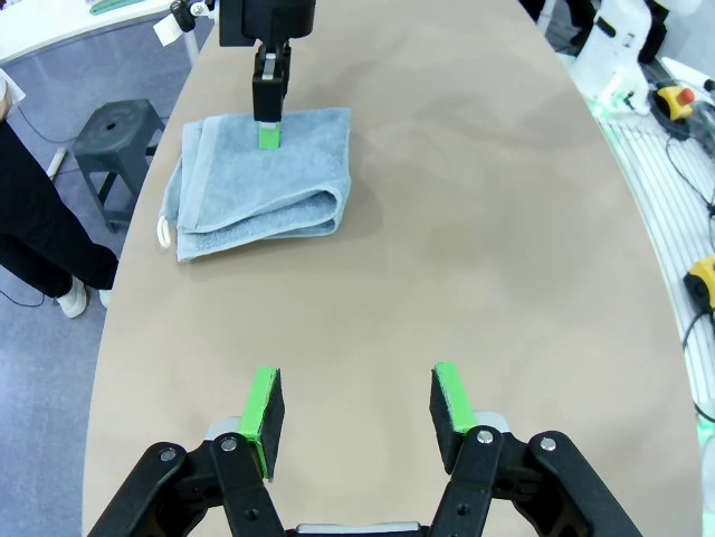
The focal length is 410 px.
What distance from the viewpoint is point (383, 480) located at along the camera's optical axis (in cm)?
28.4

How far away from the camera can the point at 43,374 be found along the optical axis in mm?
1149

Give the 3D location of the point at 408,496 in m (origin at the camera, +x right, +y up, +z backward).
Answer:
(0.040, -0.169, -0.278)

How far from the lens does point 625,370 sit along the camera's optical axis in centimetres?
32.5

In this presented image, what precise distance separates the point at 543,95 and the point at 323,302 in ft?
1.47

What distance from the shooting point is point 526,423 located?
305 millimetres

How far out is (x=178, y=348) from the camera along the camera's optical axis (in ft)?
1.07

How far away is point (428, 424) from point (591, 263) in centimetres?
24.5

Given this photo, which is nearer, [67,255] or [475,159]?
[475,159]

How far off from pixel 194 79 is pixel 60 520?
1411 mm

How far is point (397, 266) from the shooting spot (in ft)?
1.22

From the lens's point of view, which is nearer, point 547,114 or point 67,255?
point 547,114

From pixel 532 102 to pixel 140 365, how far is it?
57.8 centimetres

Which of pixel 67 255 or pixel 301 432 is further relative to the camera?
pixel 67 255

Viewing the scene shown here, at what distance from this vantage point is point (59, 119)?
1.77 meters

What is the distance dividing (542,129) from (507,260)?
8.91 inches

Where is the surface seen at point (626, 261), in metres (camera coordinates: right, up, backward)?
(0.302, 0.016, -0.383)

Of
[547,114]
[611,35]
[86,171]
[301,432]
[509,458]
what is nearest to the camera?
[509,458]

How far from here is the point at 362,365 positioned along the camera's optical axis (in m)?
0.33

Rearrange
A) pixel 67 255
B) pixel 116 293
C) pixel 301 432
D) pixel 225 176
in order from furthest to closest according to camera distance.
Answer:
1. pixel 67 255
2. pixel 225 176
3. pixel 116 293
4. pixel 301 432

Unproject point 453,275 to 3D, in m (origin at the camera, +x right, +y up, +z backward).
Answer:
(0.090, 0.000, -0.368)

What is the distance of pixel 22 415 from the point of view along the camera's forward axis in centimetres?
106.6

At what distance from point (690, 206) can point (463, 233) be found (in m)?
0.63
